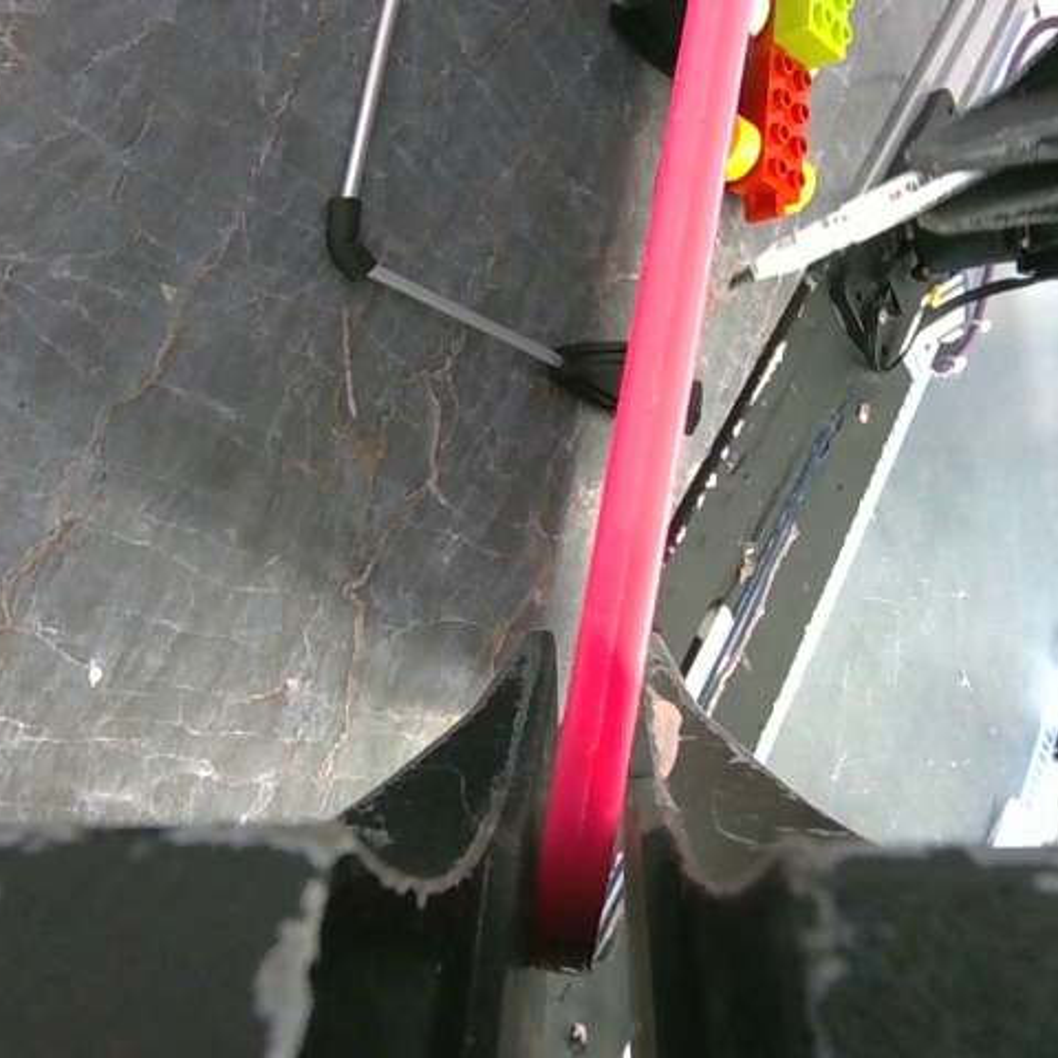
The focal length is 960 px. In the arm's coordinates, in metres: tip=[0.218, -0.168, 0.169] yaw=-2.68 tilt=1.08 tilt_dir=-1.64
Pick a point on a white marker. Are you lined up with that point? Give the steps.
White marker: at (876, 210)
Going straight down, the gripper lands at: (182, 594)
Gap right in the image ≈ 0.122 m
Gap up in the image ≈ 0.100 m
Image right, in the arm's axes = (cos(yaw), sin(yaw)) = (cos(-2.68), sin(-2.68)) = (-0.895, -0.445)
Image up, in the arm's axes = (-sin(yaw), cos(yaw)) = (0.445, -0.895)
Move = gap right · image right + gap up · image up = 0.122 · (-0.895, -0.445) + 0.100 · (0.445, -0.895) = (-0.065, -0.144) m
New position = tip + move = (0.218, -0.168) + (-0.065, -0.144) = (0.153, -0.312) m
Distance to move = √((-0.065)² + (-0.144)²) = 0.158 m
Lined up (within 0.02 m)? 0.158 ≥ 0.02, so no
